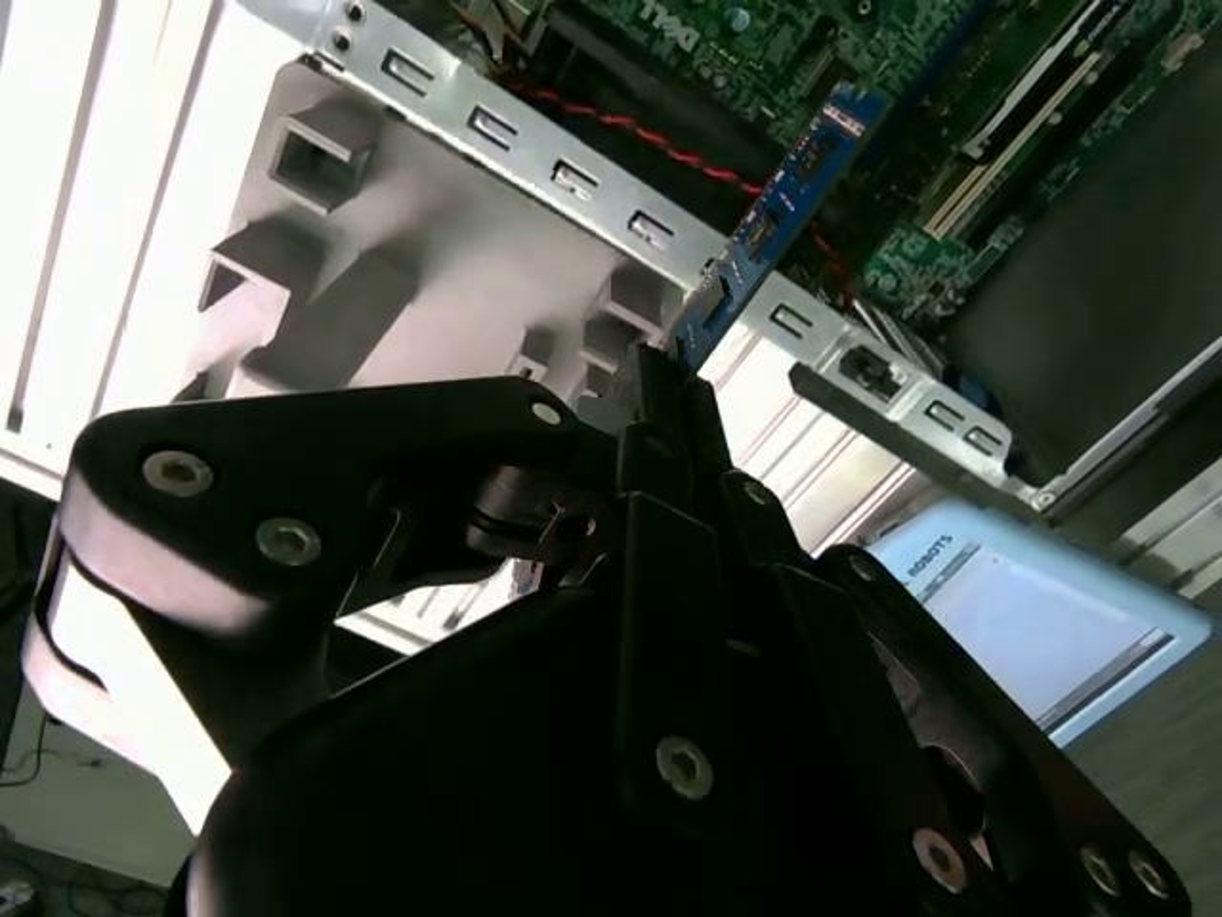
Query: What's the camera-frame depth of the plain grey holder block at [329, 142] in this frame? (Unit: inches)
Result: Approx. 11.7 inches
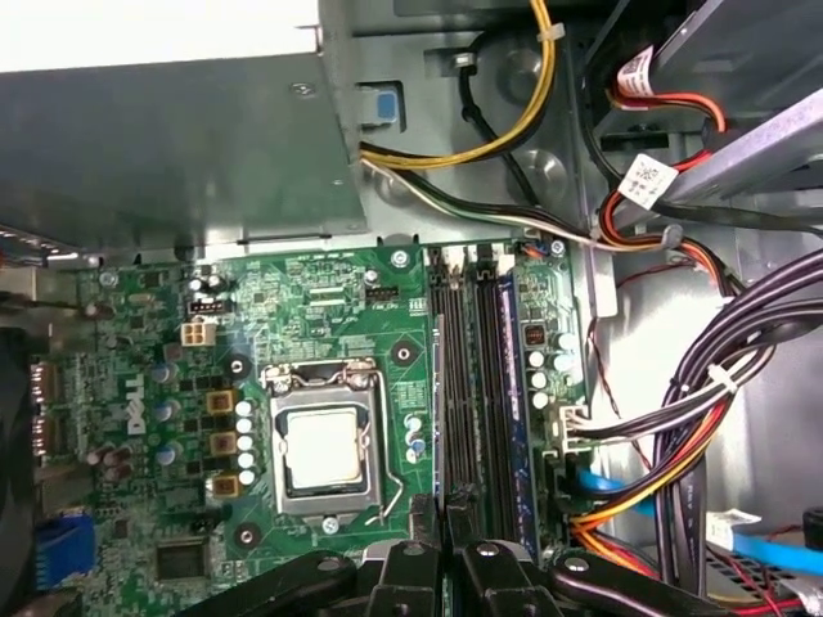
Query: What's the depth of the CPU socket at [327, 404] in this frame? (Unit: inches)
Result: Approx. 8.8 inches
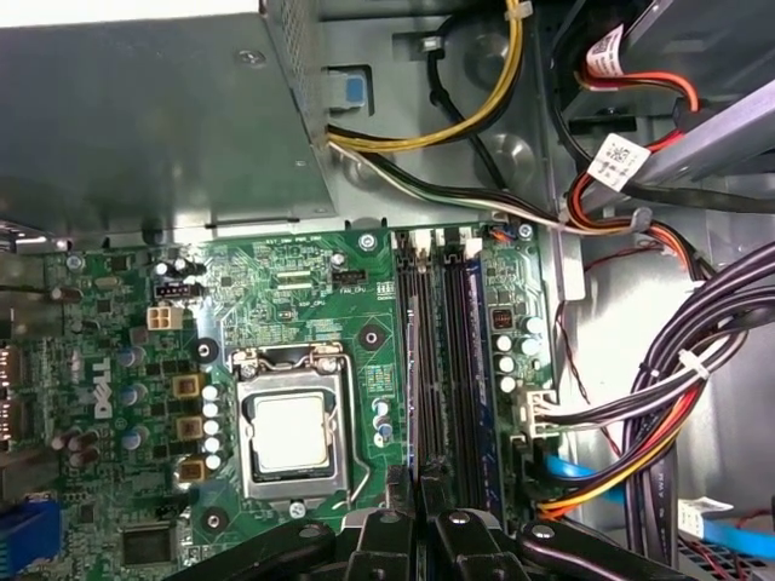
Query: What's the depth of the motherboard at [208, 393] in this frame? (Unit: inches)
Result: Approx. 8.1 inches
